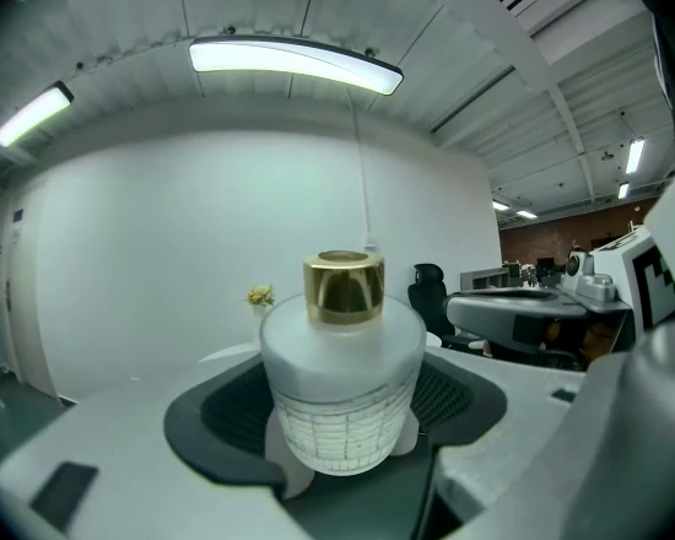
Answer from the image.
Camera-to-point (x=389, y=181) range?
4.6 feet

Camera-to-point (x=367, y=107) range?
4.4 feet

Camera-to-point (x=262, y=193) range?
3.6 feet

Camera-to-point (x=435, y=255) range?
4.9 feet

Camera-to-point (x=389, y=215) range?
4.5 feet

Camera-to-point (x=285, y=187) range?
3.7 feet

Tell me how far into the scene point (x=376, y=101) sits, measured from the camera.
4.2 feet

